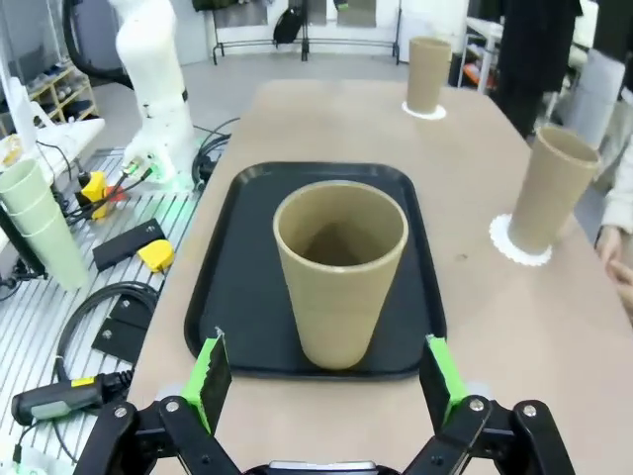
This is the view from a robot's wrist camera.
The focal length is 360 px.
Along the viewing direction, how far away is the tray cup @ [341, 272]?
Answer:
20.0cm
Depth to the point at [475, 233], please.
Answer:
45.1cm
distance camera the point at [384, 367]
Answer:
31.9cm
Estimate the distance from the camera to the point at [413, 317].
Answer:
35.9cm
